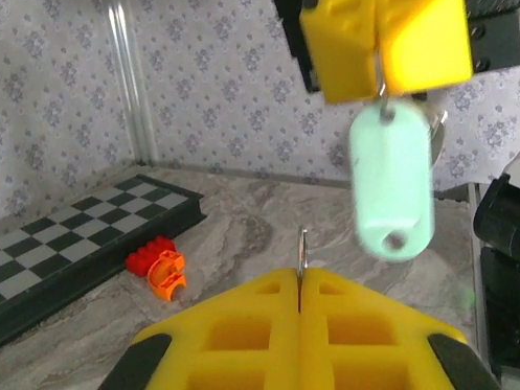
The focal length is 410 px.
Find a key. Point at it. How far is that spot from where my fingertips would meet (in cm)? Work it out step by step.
Where the fingertips would meet: pixel (297, 294), depth ≈ 9.3 cm
Key: pixel (391, 191), depth ≈ 11.6 cm
Forward = object depth - fingertip depth = 11.6 - 9.3 = 2.3 cm
Right of the fingertips ≈ 2.7 cm
Down from the fingertips ≈ -2.0 cm
Total distance = √(forward² + right² + down²) = √(2.3² + 2.7² + (-2.0)²) = 4.1 cm
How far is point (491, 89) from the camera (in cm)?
69.4
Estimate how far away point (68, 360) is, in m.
0.435
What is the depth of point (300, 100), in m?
0.828
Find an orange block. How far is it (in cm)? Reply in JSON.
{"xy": [162, 265], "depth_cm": 55.3}
